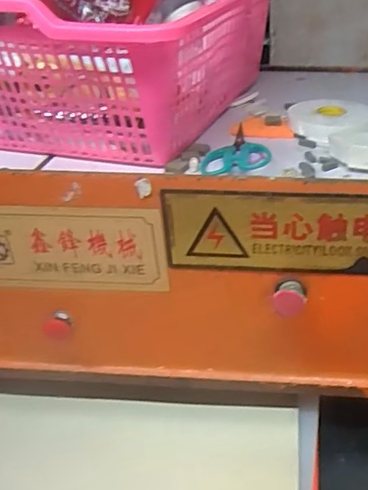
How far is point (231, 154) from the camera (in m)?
0.686
